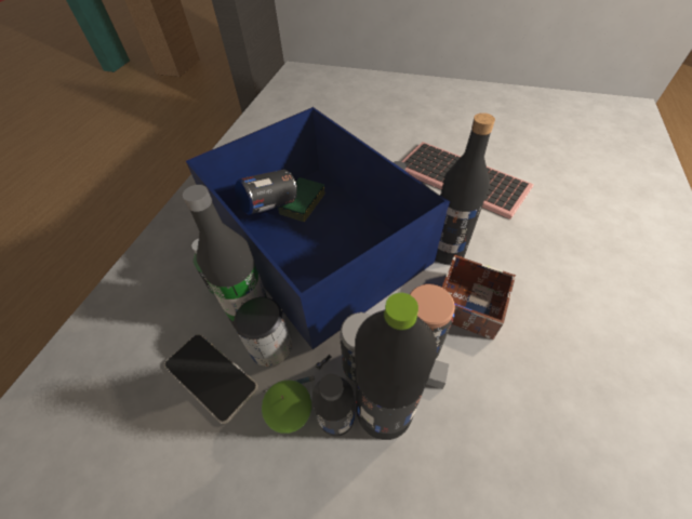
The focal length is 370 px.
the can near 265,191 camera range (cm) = 74.0
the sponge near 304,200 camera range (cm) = 83.1
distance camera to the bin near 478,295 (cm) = 69.7
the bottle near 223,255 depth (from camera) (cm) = 51.1
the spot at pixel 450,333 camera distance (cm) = 65.4
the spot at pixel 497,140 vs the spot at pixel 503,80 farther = spot at pixel 503,80
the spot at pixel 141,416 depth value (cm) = 58.2
